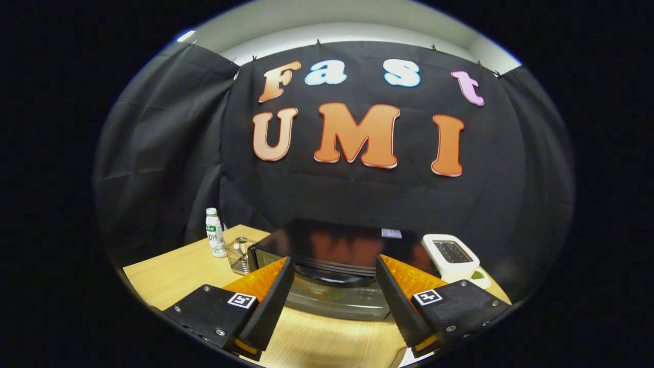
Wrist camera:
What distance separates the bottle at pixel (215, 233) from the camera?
39.3 centimeters from the camera.
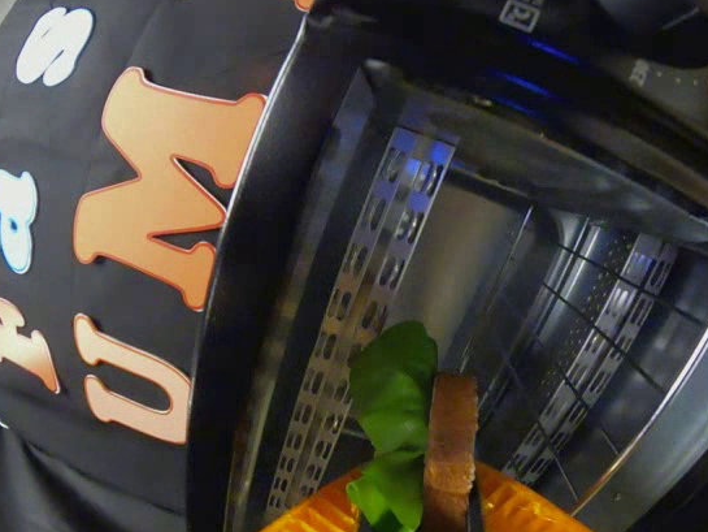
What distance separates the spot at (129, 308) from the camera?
65.6 centimeters from the camera.
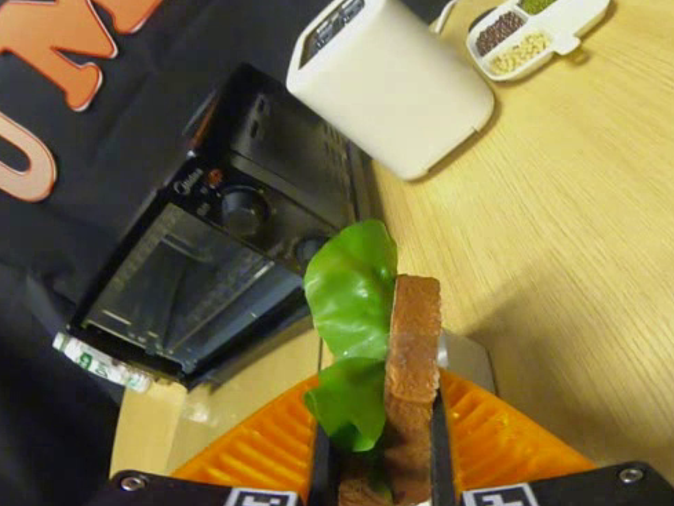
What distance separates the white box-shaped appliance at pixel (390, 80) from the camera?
32.4 centimeters from the camera.
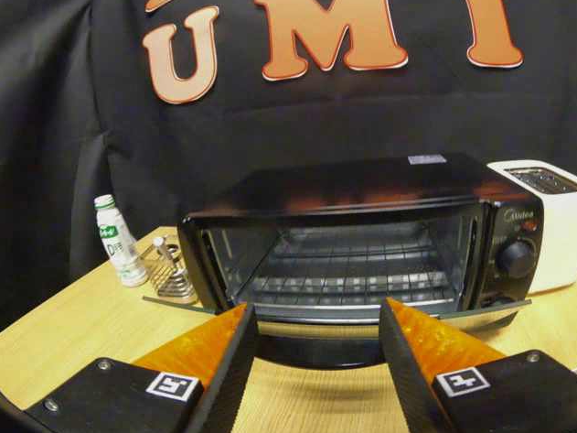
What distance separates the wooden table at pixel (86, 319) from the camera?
39.5 centimeters from the camera.
